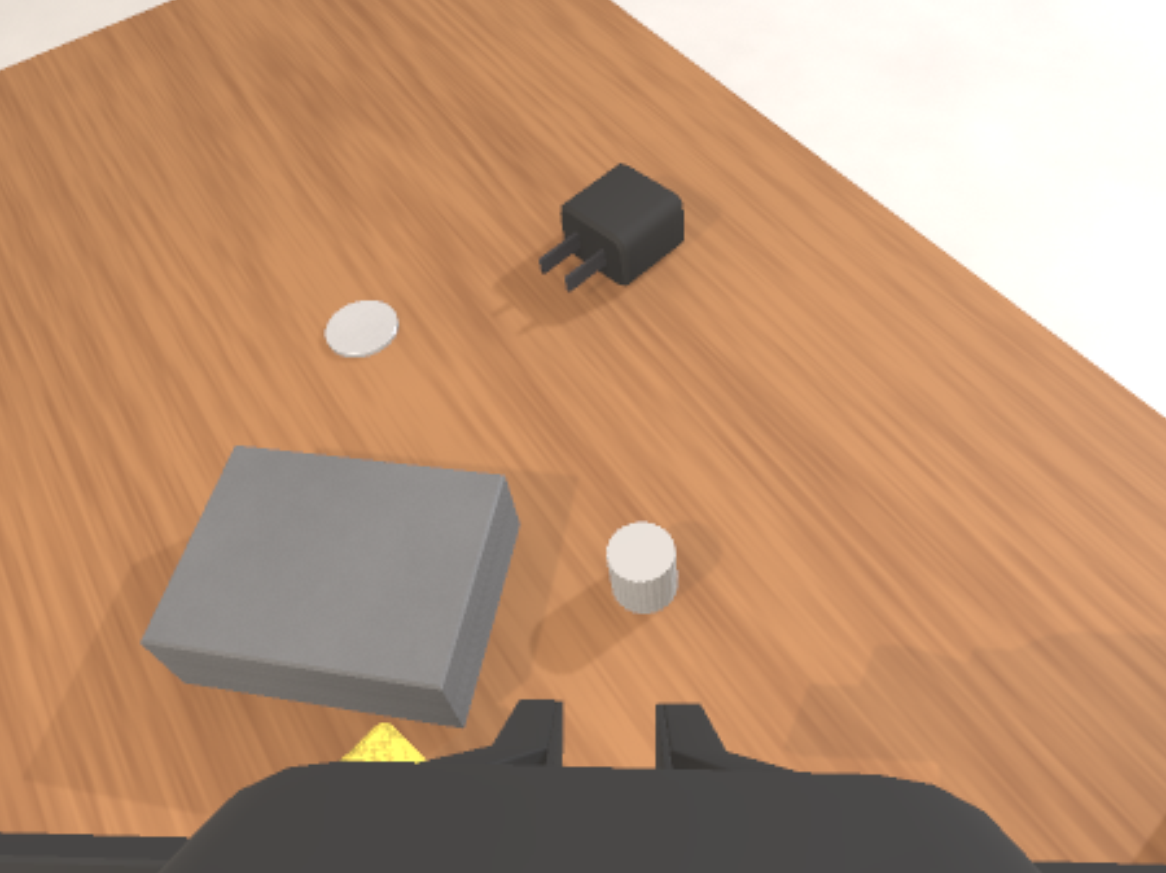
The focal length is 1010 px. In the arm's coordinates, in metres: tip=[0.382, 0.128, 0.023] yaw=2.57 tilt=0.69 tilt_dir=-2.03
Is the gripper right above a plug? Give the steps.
Plug: at (617, 226)
Spot straight below the gripper: (644, 871)
Offset right in the image ≈ -0.007 m
Offset up in the image ≈ 0.193 m
Image right, in the arm's axes = (cos(yaw), sin(yaw)) = (cos(2.57), sin(2.57)) = (-0.841, 0.541)
Image up, in the arm's axes = (-sin(yaw), cos(yaw)) = (-0.541, -0.841)
Move = offset right × image right + offset up × image up = -0.007 × (-0.841, 0.541) + 0.193 × (-0.541, -0.841) = (-0.099, -0.166) m
New position = tip + move = (0.382, 0.128) + (-0.099, -0.166) = (0.283, -0.038) m
Distance to move = √((-0.099)² + (-0.166)²) = 0.193 m
Lined up (within 0.02 m)? 0.193 ≥ 0.02, so no
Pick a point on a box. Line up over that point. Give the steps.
Box: at (340, 584)
Spot straight below the gripper: (644, 871)
Offset right in the image ≈ -0.076 m
Offset up in the image ≈ 0.062 m
Image right, in the arm's axes = (cos(yaw), sin(yaw)) = (cos(2.57), sin(2.57)) = (-0.841, 0.541)
Image up, in the arm's axes = (-sin(yaw), cos(yaw)) = (-0.541, -0.841)
Move = offset right × image right + offset up × image up = -0.076 × (-0.841, 0.541) + 0.062 × (-0.541, -0.841) = (0.030, -0.093) m
New position = tip + move = (0.382, 0.128) + (0.030, -0.093) = (0.412, 0.035) m
Distance to move = √(0.030² + (-0.093)²) = 0.098 m
Lined up already (within 0.02 m)? 0.098 ≥ 0.02, so no
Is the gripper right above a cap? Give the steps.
Cap: at (643, 568)
Spot straight below the gripper: (644, 871)
Offset right in the image ≈ 0.001 m
Offset up in the image ≈ 0.069 m
Image right, in the arm's axes = (cos(yaw), sin(yaw)) = (cos(2.57), sin(2.57)) = (-0.841, 0.541)
Image up, in the arm's axes = (-sin(yaw), cos(yaw)) = (-0.541, -0.841)
Move = offset right × image right + offset up × image up = 0.001 × (-0.841, 0.541) + 0.069 × (-0.541, -0.841) = (-0.038, -0.057) m
New position = tip + move = (0.382, 0.128) + (-0.038, -0.057) = (0.344, 0.071) m
Distance to move = √((-0.038)² + (-0.057)²) = 0.069 m
Lined up (within 0.02 m)? 0.069 ≥ 0.02, so no
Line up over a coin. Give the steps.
Coin: at (361, 330)
Spot straight below the gripper: (644, 871)
Offset right in the image ≈ -0.096 m
Offset up in the image ≈ 0.173 m
Image right, in the arm's axes = (cos(yaw), sin(yaw)) = (cos(2.57), sin(2.57)) = (-0.841, 0.541)
Image up, in the arm's axes = (-sin(yaw), cos(yaw)) = (-0.541, -0.841)
Move = offset right × image right + offset up × image up = -0.096 × (-0.841, 0.541) + 0.173 × (-0.541, -0.841) = (-0.013, -0.197) m
New position = tip + move = (0.382, 0.128) + (-0.013, -0.197) = (0.369, -0.069) m
Distance to move = √((-0.013)² + (-0.197)²) = 0.197 m
Lined up already (within 0.02 m)? 0.197 ≥ 0.02, so no
